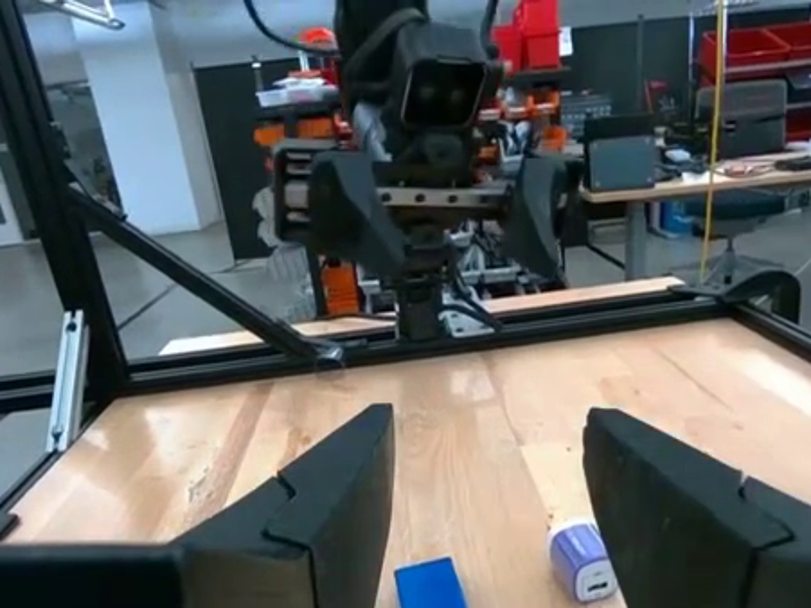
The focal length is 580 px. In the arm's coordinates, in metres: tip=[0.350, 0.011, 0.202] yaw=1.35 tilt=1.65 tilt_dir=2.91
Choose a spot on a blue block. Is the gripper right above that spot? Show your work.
Blue block: pixel (432, 599)
Going straight down, the gripper lands: below the picture
Gap right in the picture ≈ -0.032 m
Gap up in the picture ≈ 0.163 m
Picture right, in the arm's axes = (cos(yaw), sin(yaw)) = (cos(1.35), sin(1.35)) = (0.219, 0.976)
Picture up, in the arm's axes = (-sin(yaw), cos(yaw)) = (-0.976, 0.219)
Move = gap right * picture right + gap up * picture up = -0.032 * (0.219, 0.976) + 0.163 * (-0.976, 0.219) = (-0.166, 0.004) m
Target = tip + move = (0.350, 0.011) + (-0.166, 0.004) = (0.184, 0.015) m
Distance to move = sqrt((-0.166)^2 + 0.004^2) = 0.166 m
Lined up (within 0.02 m)? 0.166 >= 0.02, so no
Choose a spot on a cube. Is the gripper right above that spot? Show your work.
Cube: pixel (579, 558)
Going straight down, the gripper lands: below the picture
Gap right in the picture ≈ 0.050 m
Gap up in the picture ≈ 0.170 m
Picture right, in the arm's axes = (cos(yaw), sin(yaw)) = (cos(1.35), sin(1.35)) = (0.219, 0.976)
Picture up, in the arm's axes = (-sin(yaw), cos(yaw)) = (-0.976, 0.219)
Move = gap right * picture right + gap up * picture up = 0.050 * (0.219, 0.976) + 0.170 * (-0.976, 0.219) = (-0.155, 0.086) m
Target = tip + move = (0.350, 0.011) + (-0.155, 0.086) = (0.195, 0.097) m
Distance to move = sqrt((-0.155)^2 + 0.086^2) = 0.177 m
Lined up (within 0.02 m)? 0.177 >= 0.02, so no
